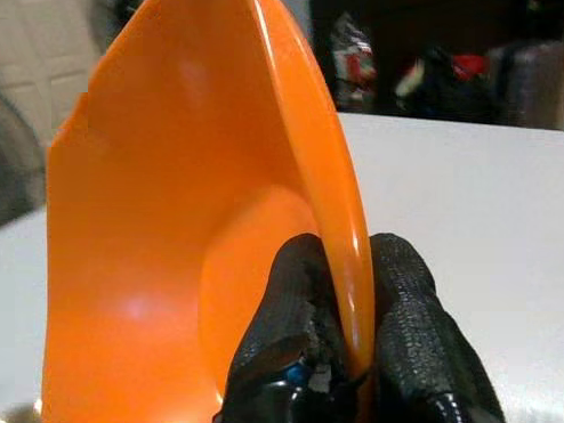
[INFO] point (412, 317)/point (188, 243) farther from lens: point (188, 243)
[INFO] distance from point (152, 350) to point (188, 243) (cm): 4.5
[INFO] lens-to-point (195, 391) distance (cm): 17.3
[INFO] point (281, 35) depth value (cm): 7.7
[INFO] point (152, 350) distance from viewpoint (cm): 18.5
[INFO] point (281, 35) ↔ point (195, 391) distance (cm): 14.0
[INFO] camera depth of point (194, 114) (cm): 14.8
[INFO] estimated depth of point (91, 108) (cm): 16.6
